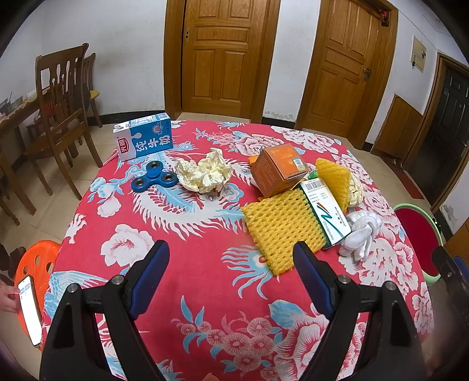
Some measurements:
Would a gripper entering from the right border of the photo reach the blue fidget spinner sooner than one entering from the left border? No
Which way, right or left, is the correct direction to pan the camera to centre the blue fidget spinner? Left
